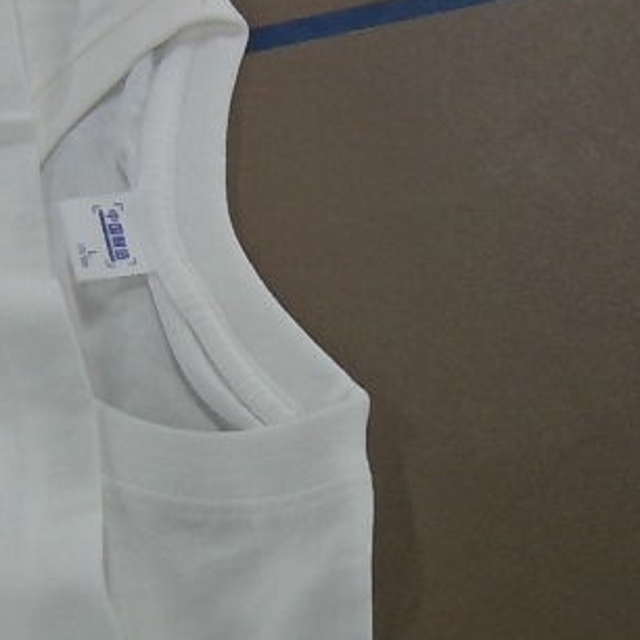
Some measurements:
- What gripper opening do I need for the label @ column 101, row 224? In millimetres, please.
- 24 millimetres
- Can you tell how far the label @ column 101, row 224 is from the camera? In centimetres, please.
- 31.1 centimetres
